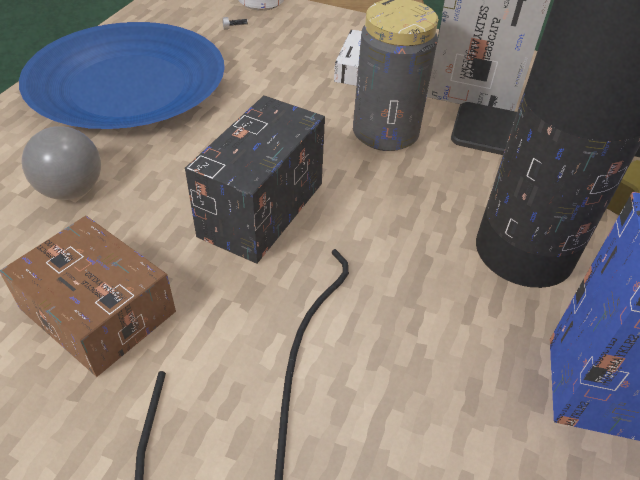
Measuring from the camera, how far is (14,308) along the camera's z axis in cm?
47.4

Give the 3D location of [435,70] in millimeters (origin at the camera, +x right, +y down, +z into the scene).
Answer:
(130, -191, 673)

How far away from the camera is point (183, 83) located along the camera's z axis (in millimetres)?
695

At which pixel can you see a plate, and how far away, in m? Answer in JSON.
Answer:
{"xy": [121, 75], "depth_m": 0.702}

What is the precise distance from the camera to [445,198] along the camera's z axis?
22.87 inches

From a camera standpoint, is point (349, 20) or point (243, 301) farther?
point (349, 20)

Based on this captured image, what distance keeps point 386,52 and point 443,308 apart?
23.6 cm

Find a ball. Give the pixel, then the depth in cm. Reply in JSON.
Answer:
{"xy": [61, 163], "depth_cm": 51.5}

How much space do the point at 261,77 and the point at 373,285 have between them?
0.338 metres

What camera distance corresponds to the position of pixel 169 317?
47.3cm

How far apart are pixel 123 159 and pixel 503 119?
1.345ft

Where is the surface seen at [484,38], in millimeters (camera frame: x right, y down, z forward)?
(174, -213, 629)

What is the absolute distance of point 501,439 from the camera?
0.413 m

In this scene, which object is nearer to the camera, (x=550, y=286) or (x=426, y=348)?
(x=426, y=348)

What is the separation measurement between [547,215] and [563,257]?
0.052 meters

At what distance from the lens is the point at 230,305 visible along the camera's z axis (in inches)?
19.03

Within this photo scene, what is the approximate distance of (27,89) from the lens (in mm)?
646

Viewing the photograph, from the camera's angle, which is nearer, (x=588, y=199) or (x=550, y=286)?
(x=588, y=199)

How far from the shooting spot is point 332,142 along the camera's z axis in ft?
2.084
